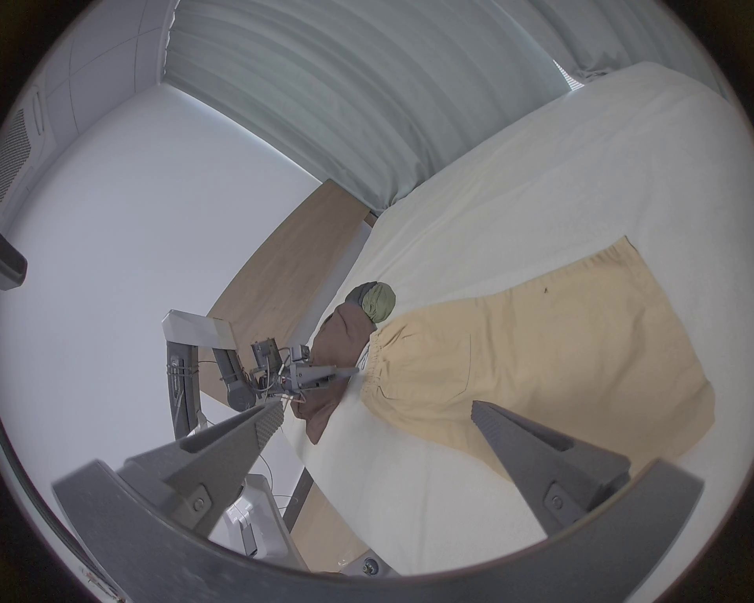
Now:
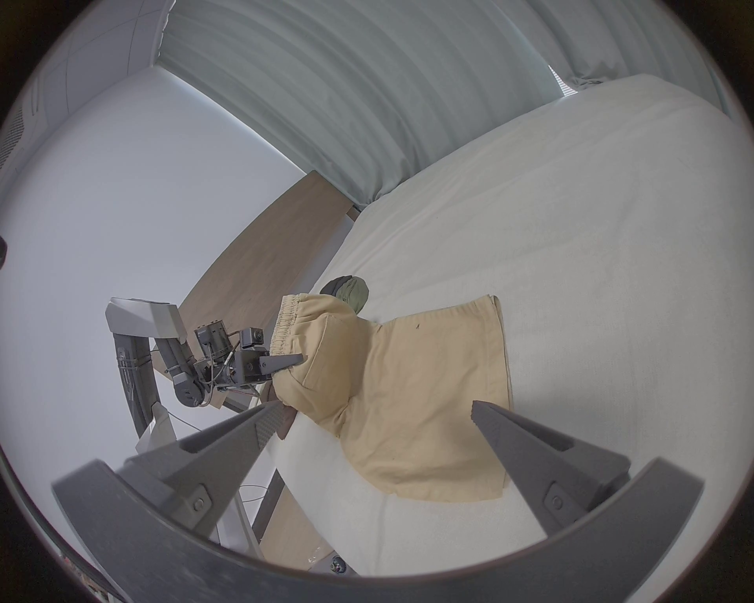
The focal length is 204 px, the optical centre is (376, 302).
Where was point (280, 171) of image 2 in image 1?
[295, 182]
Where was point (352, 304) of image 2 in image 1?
[380, 309]
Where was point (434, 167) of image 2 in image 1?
[448, 169]
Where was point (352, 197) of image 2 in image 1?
[369, 203]
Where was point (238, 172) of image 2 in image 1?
[256, 185]
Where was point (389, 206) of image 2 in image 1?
[407, 210]
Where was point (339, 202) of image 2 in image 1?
[356, 209]
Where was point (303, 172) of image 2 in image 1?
[318, 181]
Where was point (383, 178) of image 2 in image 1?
[398, 182]
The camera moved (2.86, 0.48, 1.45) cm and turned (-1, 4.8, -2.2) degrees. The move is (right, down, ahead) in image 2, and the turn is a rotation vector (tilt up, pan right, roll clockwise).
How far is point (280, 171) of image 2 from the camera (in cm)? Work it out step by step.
Match in image 1: (295, 182)
Lens distortion: too large to triangulate
Depth by eye ~ 117.9 cm
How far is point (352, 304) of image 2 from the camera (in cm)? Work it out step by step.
Match in image 1: (380, 309)
Lens distortion: small
With the camera's turn undone = (380, 309) rotated by (1, -4.8, 2.2) degrees = (363, 305)
Parallax in x = 363 - 352 = 11 px
Pixels from centre = 363 - 376 = -13 px
Depth = (focal length * move right - pixels from centre * move ahead) / parallax = (204 * 2.86 - (-13) * 1.45) / 11 = (583.44 - (-18.85)) / 11 = 602.29 / 11 = 54.8 cm
